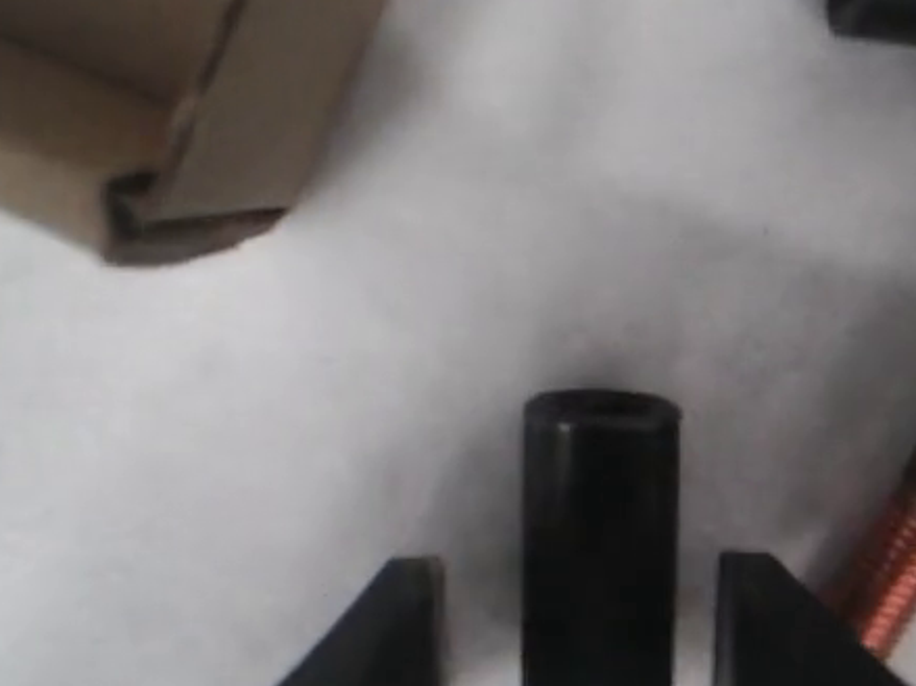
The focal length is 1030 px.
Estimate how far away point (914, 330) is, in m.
0.14
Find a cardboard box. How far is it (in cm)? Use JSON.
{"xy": [132, 57], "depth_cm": 12.8}
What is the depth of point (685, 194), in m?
0.13
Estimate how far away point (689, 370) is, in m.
0.14
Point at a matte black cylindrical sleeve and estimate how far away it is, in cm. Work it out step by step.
Location: (599, 449)
Endpoints: (525, 556), (675, 557)
Size in the image = √((675 - 525)² + (557 - 556)²) = 150 px
Physical size ≈ 1.8 cm
Depth = focal length × physical size / size in the image = 1030 × 1.8 / 150 = 12.4 cm
